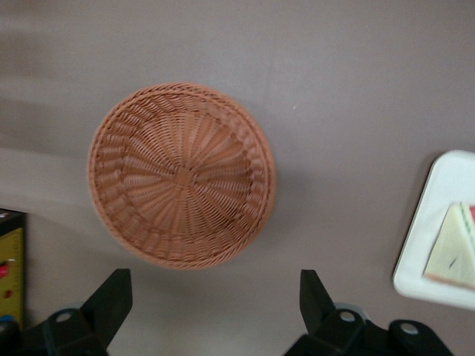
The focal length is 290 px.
### Side of the basket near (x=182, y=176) with respect to the end effector: left or right? Answer in a sentence.
With respect to the fingers, the basket is located on the left.

### How far forward must the end effector still travel before its fingertips come level with the basket in meters? Answer in a sentence.
The remaining forward travel before the fingers are even with the basket is 0.328 m.

### What is the vertical displacement of the basket from the gripper axis in the gripper's frame in meters? Answer in a sentence.
The TCP, moving up or down in the tool frame to center on the basket, needs to go 0.008 m up.

